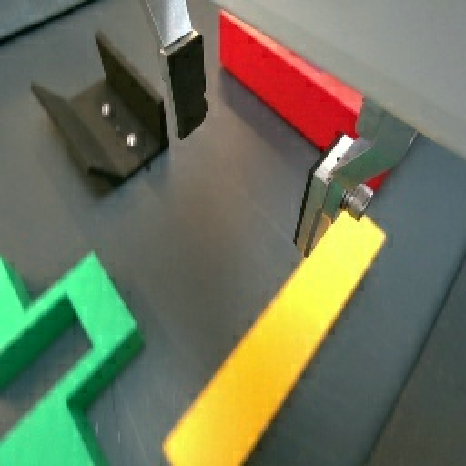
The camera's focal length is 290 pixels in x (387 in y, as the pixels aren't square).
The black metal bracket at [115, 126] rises 0.05 m from the table.
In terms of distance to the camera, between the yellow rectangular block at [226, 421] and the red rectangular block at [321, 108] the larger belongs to the red rectangular block.
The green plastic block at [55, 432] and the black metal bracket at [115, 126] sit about 0.23 m from each other.
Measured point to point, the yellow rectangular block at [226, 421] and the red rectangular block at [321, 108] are 0.24 m apart.
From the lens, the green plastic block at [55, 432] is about 0.17 m away.
